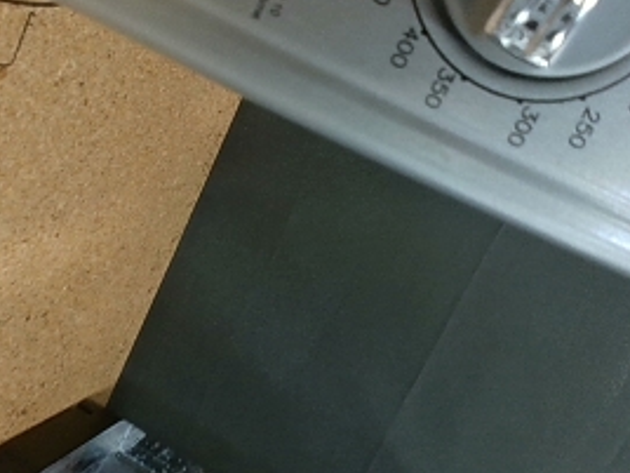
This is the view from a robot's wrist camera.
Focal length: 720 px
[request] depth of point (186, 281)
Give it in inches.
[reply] Depth: 20.6in.
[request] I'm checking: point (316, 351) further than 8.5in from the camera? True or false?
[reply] true
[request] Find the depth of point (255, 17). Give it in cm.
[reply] Its depth is about 11.5cm.
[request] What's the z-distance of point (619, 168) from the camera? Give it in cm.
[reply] Estimated at 11.3cm.
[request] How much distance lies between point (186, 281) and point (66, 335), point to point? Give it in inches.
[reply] That's roughly 4.2in.
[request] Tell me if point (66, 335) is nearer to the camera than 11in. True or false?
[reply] false
